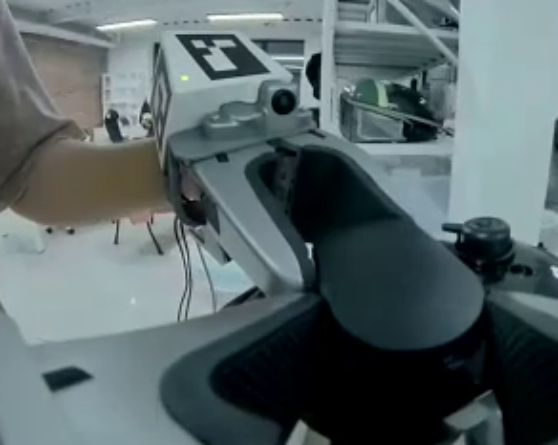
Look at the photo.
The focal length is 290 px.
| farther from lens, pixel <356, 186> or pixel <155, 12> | Pixel <155, 12>. |
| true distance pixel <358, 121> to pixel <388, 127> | 4 inches. |
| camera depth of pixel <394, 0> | 27 inches. |
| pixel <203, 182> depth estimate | 6 inches. |
